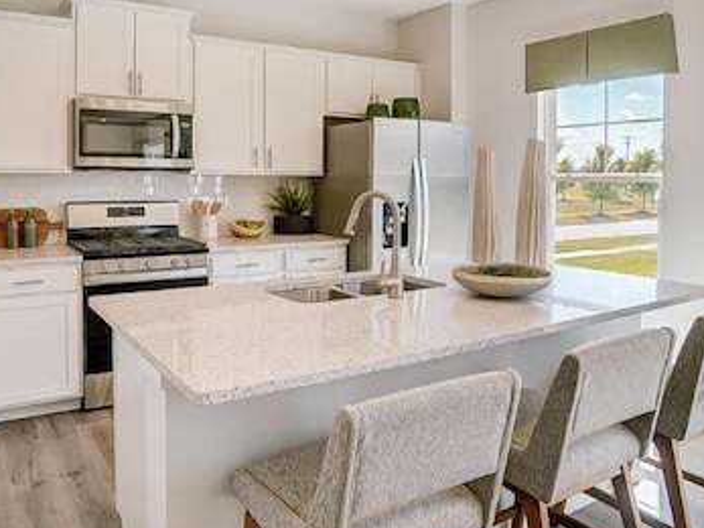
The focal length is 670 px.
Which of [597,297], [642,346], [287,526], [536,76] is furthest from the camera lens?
[536,76]

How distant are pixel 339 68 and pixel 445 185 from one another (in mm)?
1160

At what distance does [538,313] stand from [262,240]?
284cm

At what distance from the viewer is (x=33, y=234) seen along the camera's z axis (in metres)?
3.95

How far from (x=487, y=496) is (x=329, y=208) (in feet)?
11.7

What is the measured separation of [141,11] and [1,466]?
8.89ft

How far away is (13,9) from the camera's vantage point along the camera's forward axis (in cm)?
399

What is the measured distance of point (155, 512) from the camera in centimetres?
174

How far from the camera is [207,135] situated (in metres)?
4.45

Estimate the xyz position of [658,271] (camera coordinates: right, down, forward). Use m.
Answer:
(1.78, 0.04, 4.10)

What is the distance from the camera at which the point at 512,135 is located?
4.85m

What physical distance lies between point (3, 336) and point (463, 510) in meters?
2.84

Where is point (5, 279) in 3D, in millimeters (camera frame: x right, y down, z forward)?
(-1840, 80, 3440)

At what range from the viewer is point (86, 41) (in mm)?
3880

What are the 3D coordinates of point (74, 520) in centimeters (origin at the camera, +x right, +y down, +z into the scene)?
(-108, 100, 254)

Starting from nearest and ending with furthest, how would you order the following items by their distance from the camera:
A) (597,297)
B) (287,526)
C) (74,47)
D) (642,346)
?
(287,526), (642,346), (597,297), (74,47)

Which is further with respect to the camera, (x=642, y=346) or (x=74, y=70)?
(x=74, y=70)

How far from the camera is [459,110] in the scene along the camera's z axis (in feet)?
17.0

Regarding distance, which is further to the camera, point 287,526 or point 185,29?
point 185,29

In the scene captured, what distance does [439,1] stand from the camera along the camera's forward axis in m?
5.06

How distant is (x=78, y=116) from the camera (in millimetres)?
3849

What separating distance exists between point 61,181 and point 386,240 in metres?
2.20

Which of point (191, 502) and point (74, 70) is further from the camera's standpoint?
point (74, 70)
